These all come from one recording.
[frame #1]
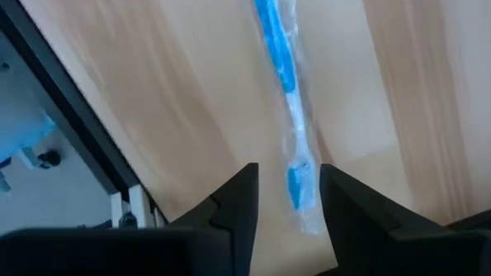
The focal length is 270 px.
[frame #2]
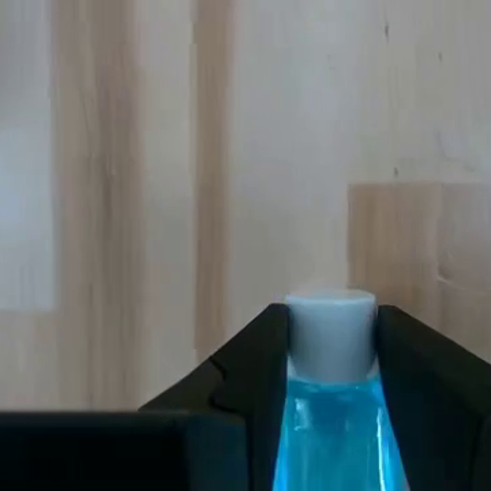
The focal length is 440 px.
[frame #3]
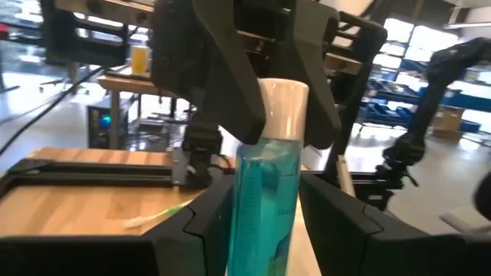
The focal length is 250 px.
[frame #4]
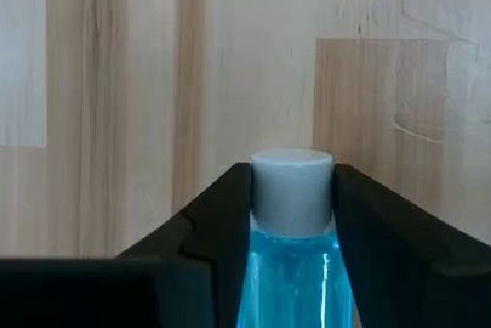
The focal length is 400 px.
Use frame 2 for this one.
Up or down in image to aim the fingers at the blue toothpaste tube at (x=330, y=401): down
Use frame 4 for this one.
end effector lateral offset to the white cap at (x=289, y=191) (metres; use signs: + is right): -0.002
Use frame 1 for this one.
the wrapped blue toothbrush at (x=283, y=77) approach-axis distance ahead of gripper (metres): 0.037
